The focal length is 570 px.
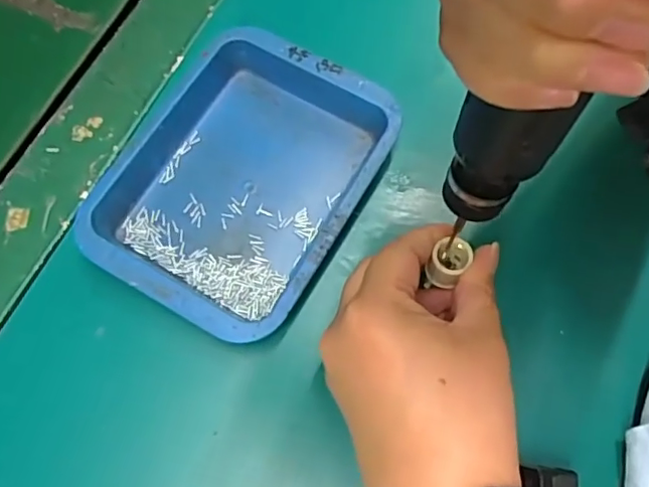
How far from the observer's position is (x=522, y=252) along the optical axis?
1.014 ft

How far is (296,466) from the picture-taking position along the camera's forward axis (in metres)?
0.274

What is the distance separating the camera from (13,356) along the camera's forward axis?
0.940ft

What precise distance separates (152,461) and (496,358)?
16.7cm

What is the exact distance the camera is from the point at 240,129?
33.0 cm

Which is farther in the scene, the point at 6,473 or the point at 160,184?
the point at 160,184

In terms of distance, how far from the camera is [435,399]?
20.9 cm

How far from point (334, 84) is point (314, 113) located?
2.4 centimetres

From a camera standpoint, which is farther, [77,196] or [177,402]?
[77,196]

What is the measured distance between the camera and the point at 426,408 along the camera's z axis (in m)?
0.208

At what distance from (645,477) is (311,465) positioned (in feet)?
0.493

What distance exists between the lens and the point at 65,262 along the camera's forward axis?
11.81 inches

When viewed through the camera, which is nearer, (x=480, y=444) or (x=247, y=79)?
(x=480, y=444)

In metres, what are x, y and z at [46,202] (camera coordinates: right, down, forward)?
(-0.152, -0.022, 0.314)

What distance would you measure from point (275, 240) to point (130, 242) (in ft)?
0.254

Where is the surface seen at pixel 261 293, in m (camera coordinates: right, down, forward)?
(-0.032, 0.025, 0.291)

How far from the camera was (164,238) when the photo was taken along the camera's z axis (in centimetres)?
30.6

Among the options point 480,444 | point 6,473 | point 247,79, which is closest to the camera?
point 480,444

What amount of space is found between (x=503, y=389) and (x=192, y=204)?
18.6 centimetres

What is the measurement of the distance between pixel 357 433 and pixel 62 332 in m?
0.160

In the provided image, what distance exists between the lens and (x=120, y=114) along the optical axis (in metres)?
0.335

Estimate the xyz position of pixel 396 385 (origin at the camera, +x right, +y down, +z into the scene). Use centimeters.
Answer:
(2.7, 5.3, 21.2)

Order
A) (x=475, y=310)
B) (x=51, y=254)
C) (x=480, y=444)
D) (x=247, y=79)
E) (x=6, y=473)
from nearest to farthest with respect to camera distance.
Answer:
(x=480, y=444) < (x=475, y=310) < (x=6, y=473) < (x=51, y=254) < (x=247, y=79)
